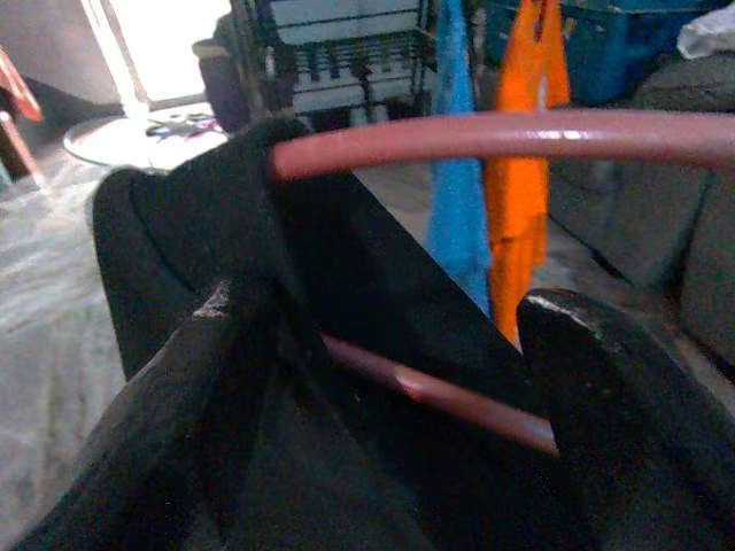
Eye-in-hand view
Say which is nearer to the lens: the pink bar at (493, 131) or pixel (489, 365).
That's the pink bar at (493, 131).
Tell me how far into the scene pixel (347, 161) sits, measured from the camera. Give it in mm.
85 mm.
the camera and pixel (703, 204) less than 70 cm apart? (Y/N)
N
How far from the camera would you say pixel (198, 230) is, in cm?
It's 10.1 cm away.
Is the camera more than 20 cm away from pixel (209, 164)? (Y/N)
N
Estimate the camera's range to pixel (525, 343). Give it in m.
About 0.093 m.
